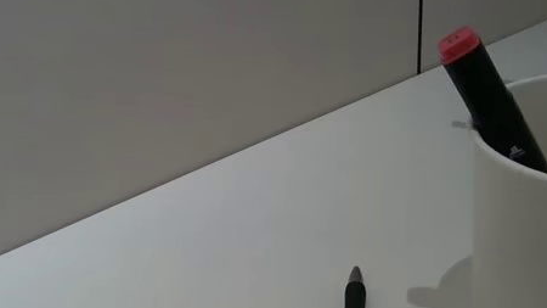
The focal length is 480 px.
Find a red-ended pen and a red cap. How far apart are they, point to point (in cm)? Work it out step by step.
Red-ended pen: at (498, 122), depth ≈ 17.6 cm
Red cap: at (463, 39), depth ≈ 16.0 cm
Gap across the image ≈ 3.1 cm
Depth gap = 17.6 − 16.0 = 1.6 cm
Distance = √(gap across the image² + depth gap²) = √(3.1² + 1.6²) = 3.5 cm
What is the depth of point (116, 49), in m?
0.34
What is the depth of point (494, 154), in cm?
16.7
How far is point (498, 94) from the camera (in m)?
0.17
